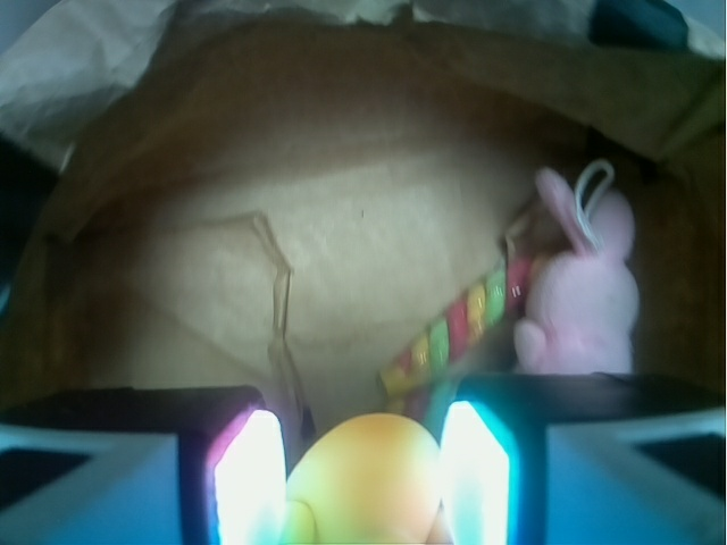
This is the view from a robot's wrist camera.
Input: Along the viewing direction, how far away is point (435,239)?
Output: Somewhere near 0.166 m.
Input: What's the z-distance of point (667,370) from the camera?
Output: 0.157 m.
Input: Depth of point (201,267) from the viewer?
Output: Around 0.161 m.
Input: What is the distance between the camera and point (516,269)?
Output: 0.159 m or so.
